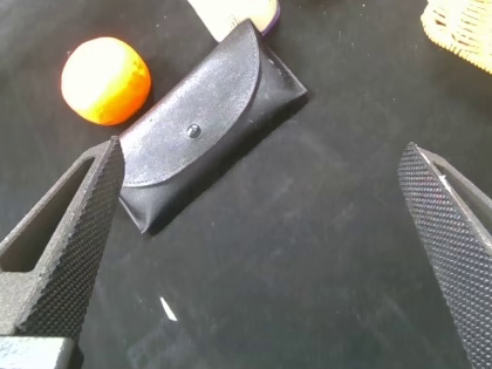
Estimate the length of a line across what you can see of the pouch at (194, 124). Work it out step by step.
Actual size ≈ 6.7 cm
Endpoints: (167, 94), (226, 161)
Size in the image = √((226 − 167)² + (161 − 94)²) = 89 px
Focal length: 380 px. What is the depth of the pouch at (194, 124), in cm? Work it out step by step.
Distance from the camera = focal length × actual size ÷ size in the image = 380 × 6.7 ÷ 89 = 28.6 cm
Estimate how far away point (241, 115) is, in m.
0.27
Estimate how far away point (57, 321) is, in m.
0.09
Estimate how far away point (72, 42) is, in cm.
42.7
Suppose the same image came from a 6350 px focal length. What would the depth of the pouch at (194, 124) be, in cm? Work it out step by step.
Distance from the camera = focal length × actual size ÷ size in the image = 6350 × 6.7 ÷ 89 = 478.0 cm
